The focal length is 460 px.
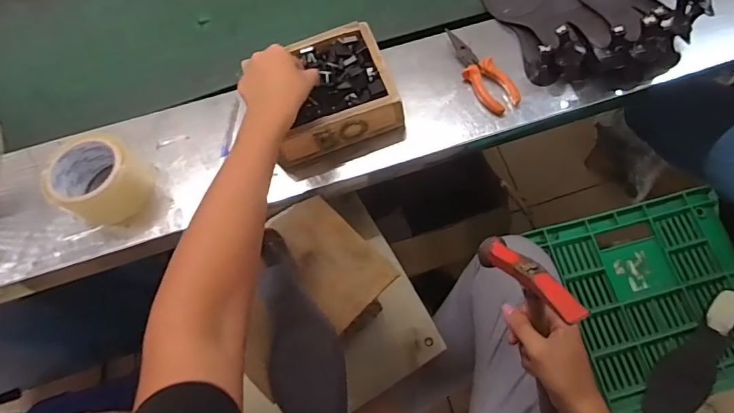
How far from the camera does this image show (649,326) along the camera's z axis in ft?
2.264

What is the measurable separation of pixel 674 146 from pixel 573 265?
0.294m

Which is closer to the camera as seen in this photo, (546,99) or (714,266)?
(546,99)

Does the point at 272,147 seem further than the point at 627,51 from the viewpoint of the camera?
No

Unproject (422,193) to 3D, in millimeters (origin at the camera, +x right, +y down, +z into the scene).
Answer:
(157, -37, 1248)

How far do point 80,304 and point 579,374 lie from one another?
4.156 feet

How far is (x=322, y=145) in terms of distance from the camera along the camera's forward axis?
616mm

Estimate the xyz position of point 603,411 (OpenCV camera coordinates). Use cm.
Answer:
(23.4, 20.2, 44.1)

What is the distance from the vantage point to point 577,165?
141.1cm

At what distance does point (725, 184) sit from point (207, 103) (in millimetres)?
840

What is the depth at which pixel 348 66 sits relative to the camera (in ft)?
2.013

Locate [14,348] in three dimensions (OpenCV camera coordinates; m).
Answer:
(-0.841, 0.337, 1.278)

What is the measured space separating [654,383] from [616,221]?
25.6 cm

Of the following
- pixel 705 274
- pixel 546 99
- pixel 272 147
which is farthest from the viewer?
pixel 705 274

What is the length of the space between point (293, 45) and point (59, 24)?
43.2cm

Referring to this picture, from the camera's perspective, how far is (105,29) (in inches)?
30.92

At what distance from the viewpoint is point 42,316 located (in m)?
1.275

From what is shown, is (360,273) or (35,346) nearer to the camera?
(360,273)

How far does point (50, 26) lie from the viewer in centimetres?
80.9

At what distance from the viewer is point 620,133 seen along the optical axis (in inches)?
43.70

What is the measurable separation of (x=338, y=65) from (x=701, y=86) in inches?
21.56

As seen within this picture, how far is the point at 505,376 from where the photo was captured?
0.601 m

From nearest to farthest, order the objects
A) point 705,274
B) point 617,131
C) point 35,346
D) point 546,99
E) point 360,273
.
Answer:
point 360,273
point 546,99
point 705,274
point 617,131
point 35,346
